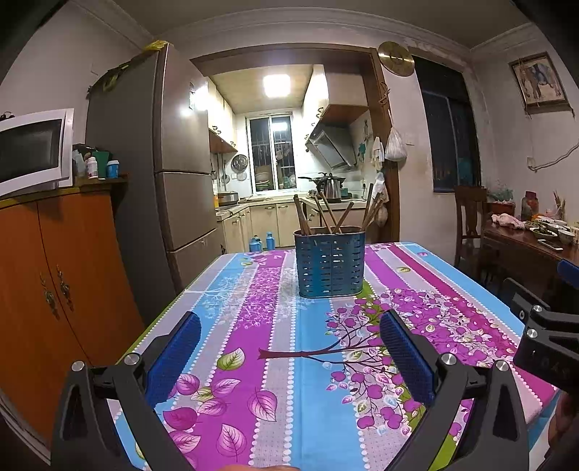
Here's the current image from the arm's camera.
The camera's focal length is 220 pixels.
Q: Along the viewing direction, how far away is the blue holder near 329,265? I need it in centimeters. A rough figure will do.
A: 46 centimeters
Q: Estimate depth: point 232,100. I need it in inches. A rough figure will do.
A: 104 inches
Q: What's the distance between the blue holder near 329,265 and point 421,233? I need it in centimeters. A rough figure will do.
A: 152 centimeters
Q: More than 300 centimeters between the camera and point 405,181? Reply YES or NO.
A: NO
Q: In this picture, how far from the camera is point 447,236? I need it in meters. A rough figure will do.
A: 1.61 meters
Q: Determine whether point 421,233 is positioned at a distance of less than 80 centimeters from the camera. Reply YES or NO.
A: NO
